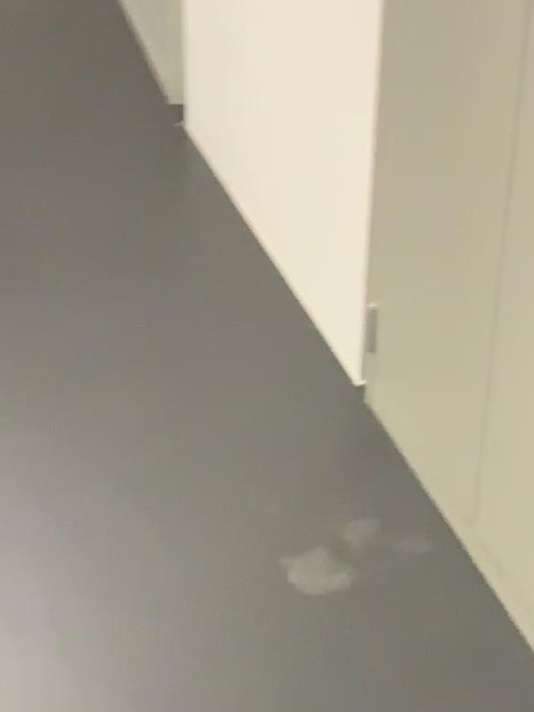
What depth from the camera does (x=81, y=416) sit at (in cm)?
263

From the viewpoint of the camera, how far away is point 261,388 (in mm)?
2714

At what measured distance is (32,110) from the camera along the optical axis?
388cm

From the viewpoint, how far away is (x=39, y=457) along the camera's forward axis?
252 cm

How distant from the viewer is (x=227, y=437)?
2.58m

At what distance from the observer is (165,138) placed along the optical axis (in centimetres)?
373

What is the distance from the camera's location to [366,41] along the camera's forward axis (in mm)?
2365

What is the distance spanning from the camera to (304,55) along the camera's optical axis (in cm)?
268

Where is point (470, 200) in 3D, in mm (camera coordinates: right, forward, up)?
(276, 2026, 209)

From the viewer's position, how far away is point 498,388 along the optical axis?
2004 millimetres
